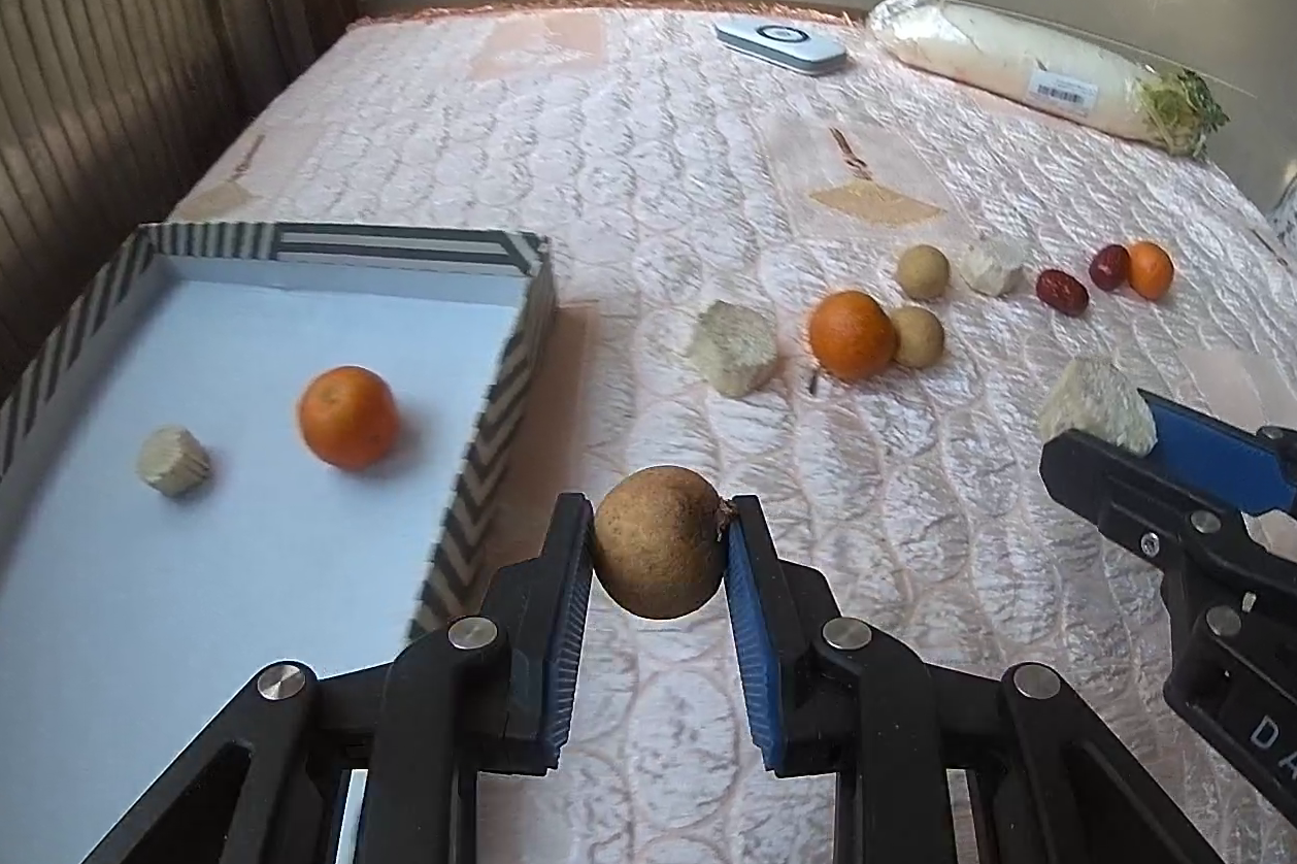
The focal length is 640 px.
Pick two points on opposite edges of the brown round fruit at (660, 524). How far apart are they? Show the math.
Actual span ≈ 2.8 cm
Opposite edges: (653, 617), (665, 466)
Span in pixels = √((665 - 653)² + (617 - 466)²) = 151 px
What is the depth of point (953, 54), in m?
0.414
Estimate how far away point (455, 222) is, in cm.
29.2
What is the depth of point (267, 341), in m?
0.235
